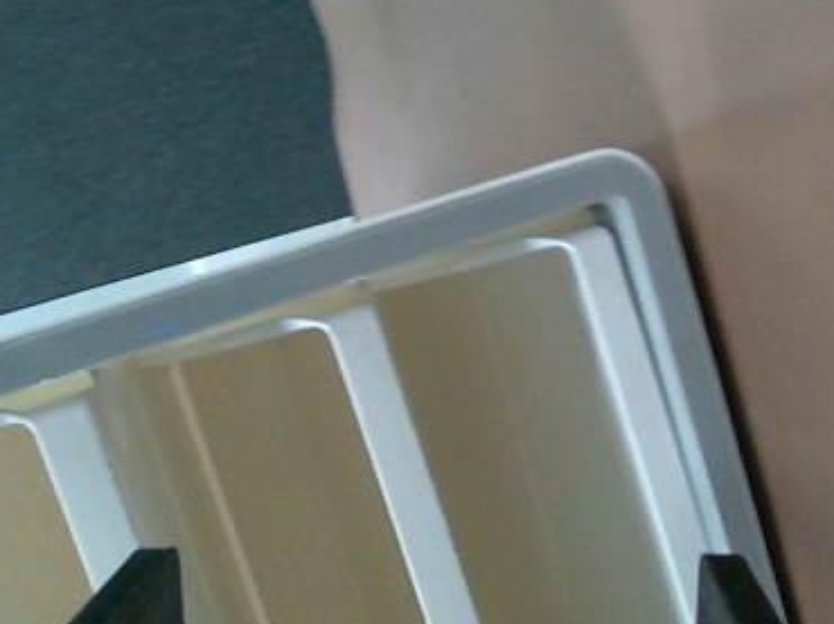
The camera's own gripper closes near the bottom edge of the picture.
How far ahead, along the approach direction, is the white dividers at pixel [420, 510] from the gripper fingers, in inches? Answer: 2.0 in
